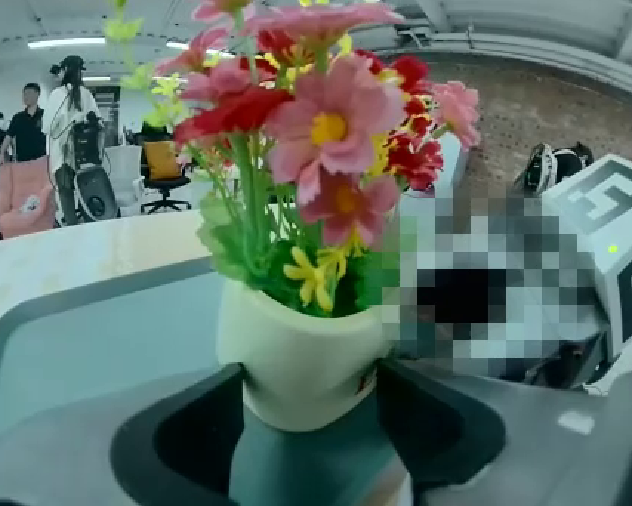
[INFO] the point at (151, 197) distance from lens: 2.5 metres.
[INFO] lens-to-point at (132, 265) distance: 0.2 metres.
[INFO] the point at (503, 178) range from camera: 2.0 metres.
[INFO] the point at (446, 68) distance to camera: 2.1 metres.
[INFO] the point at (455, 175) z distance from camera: 1.9 metres.
